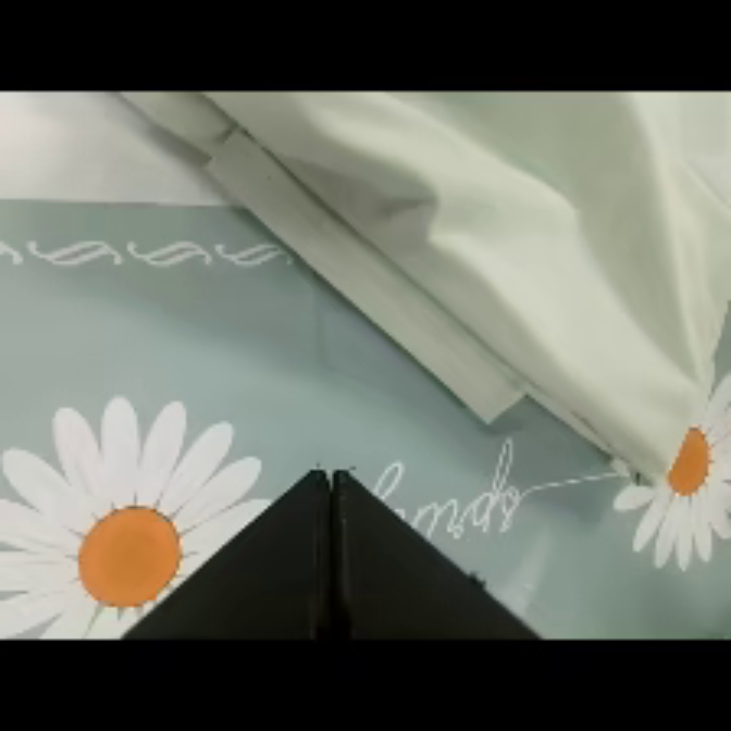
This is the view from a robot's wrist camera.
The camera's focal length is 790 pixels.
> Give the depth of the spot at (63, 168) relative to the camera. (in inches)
The depth is 10.9 inches.
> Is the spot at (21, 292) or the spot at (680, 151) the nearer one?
The spot at (21, 292) is closer to the camera.
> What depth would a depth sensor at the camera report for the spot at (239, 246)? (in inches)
Looks like 12.2 inches.
